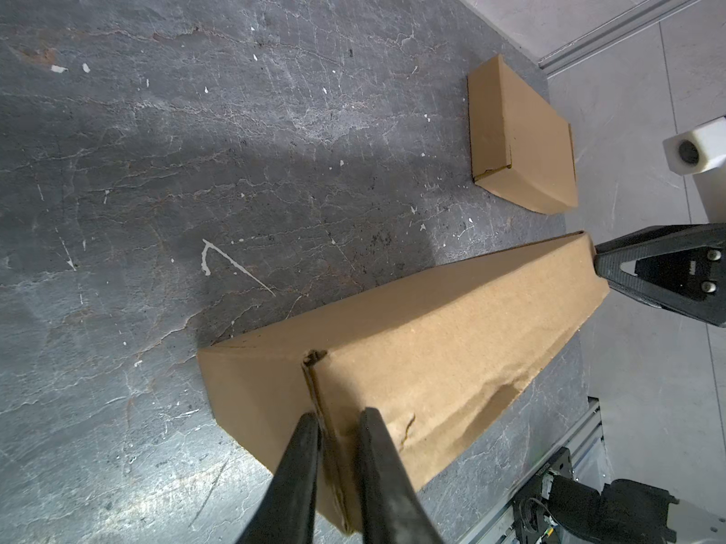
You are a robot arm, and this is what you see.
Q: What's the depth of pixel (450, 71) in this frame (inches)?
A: The depth is 17.8 in.
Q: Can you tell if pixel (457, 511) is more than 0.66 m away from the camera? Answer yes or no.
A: No.
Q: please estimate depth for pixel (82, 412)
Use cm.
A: 16.8 cm, roughly.
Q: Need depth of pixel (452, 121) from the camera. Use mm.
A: Looks like 445 mm.
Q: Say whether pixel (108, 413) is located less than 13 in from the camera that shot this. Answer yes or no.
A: Yes.
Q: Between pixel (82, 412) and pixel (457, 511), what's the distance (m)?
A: That's roughly 0.399 m.
